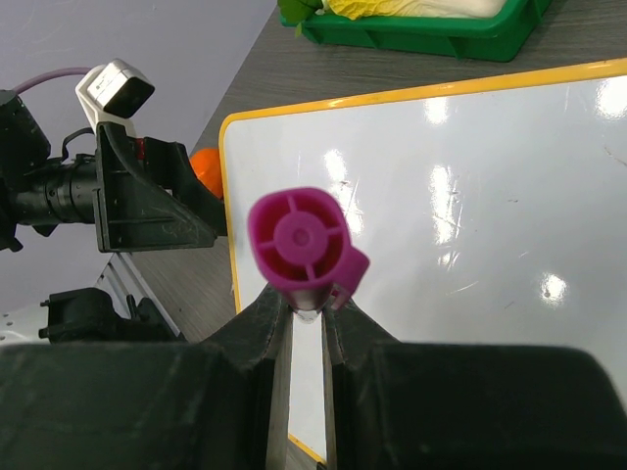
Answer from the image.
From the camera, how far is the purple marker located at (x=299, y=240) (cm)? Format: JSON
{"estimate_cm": 7.0}
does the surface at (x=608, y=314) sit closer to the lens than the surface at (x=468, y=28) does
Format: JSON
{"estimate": true}
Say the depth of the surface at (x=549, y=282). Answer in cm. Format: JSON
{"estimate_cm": 15.7}
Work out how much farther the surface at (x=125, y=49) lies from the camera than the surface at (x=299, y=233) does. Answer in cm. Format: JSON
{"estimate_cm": 59.2}
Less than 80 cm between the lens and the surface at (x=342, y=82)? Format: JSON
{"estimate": true}
